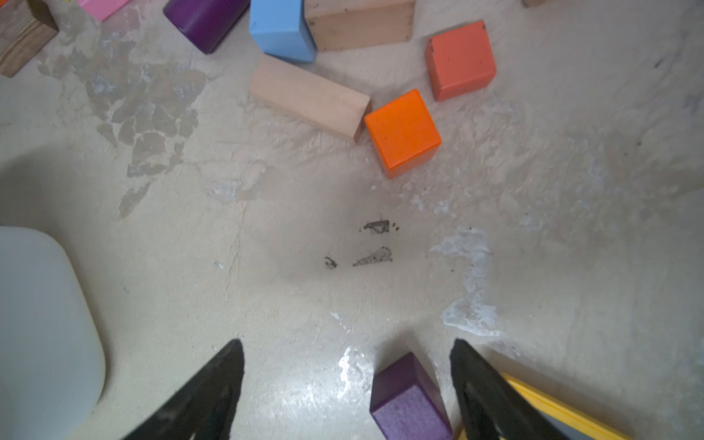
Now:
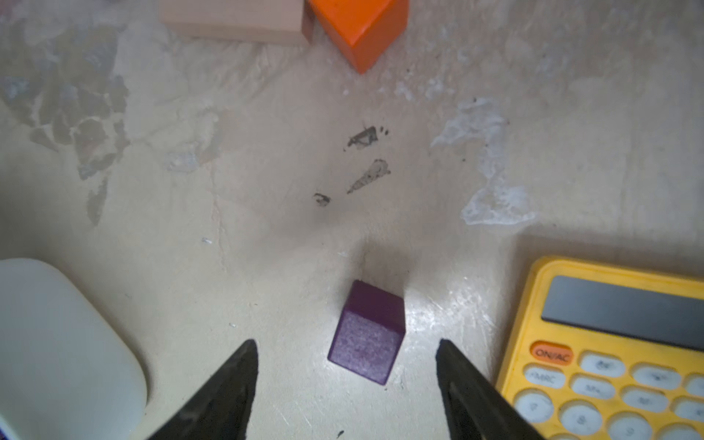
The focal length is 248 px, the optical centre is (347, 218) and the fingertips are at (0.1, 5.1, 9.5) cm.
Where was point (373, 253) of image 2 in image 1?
[361, 323]
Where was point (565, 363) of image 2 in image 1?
out of view
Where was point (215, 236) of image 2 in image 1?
[228, 263]
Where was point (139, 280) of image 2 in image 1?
[142, 279]
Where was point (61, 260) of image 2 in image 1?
[70, 240]
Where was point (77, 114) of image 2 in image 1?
[146, 125]
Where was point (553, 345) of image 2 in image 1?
out of view
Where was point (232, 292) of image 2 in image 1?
[225, 317]
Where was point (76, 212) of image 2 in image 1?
[110, 201]
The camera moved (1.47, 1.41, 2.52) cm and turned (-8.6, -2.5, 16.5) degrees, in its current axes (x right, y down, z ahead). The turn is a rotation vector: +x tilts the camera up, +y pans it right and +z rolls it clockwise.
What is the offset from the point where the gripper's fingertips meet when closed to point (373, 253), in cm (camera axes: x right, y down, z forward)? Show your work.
In image 1: (361, 323)
Lens distortion: small, but non-square pixels can throw off triangulation
Estimated depth ≈ 13.8 cm
Right of the camera ≈ 1.5 cm
Down from the camera ≈ 1.8 cm
Offset = (right, down, depth) − fingertips = (1.5, 1.8, 13.8) − (0.1, 5.1, 9.5) = (1.4, -3.3, 4.3) cm
Between the fingers? no
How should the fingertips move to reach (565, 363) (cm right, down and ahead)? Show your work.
In image 1: out of view, so can't triangulate
Estimated depth ≈ 11.1 cm
Right of the camera ≈ 9.8 cm
Down from the camera ≈ 6.1 cm
Offset = (right, down, depth) − fingertips = (9.8, 6.1, 11.1) − (0.1, 5.1, 9.5) = (9.7, 1.0, 1.6) cm
Between the fingers? no
